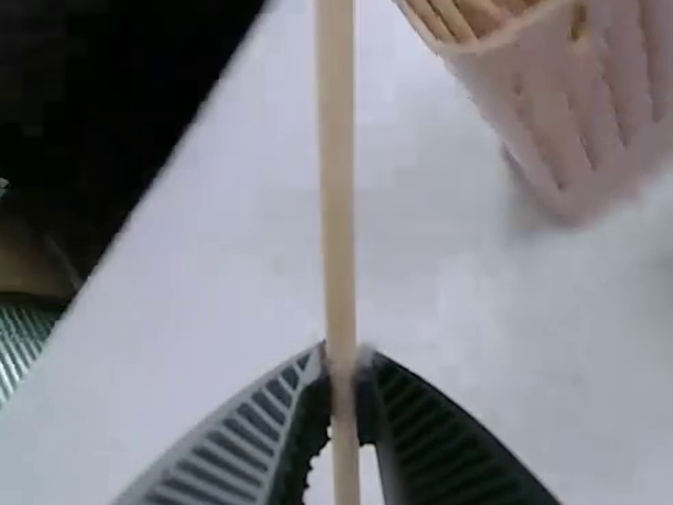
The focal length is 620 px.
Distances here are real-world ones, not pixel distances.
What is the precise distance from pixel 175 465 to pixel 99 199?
70.7 cm

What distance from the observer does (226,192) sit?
42.9cm

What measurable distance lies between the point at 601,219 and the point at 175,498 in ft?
0.850

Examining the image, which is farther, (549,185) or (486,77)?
(549,185)

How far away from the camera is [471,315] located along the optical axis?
31.7cm

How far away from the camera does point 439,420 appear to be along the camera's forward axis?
107 mm

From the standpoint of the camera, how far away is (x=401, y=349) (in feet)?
1.095

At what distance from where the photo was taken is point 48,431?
47.0 centimetres

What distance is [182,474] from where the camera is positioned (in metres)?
0.094

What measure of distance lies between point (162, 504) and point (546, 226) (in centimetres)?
25.9

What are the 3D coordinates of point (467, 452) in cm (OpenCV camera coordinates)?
(2.1, 3.2, 9.9)

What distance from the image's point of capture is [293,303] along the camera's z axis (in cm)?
38.0

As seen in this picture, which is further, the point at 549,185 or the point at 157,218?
the point at 157,218

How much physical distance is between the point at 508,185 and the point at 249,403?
0.803 ft

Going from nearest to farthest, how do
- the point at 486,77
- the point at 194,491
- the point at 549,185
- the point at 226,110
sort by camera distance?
the point at 194,491
the point at 486,77
the point at 549,185
the point at 226,110

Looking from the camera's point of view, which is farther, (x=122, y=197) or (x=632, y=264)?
(x=122, y=197)

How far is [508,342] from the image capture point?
304mm

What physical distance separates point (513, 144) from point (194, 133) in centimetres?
27.6

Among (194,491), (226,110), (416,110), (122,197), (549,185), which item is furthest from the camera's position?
(122,197)

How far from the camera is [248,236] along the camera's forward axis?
411 mm

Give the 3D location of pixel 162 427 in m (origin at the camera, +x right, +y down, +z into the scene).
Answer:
(-0.114, 0.115, 0.413)

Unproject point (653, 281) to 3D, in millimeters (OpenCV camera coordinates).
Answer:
(145, 13, 276)

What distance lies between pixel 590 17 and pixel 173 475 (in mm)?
179
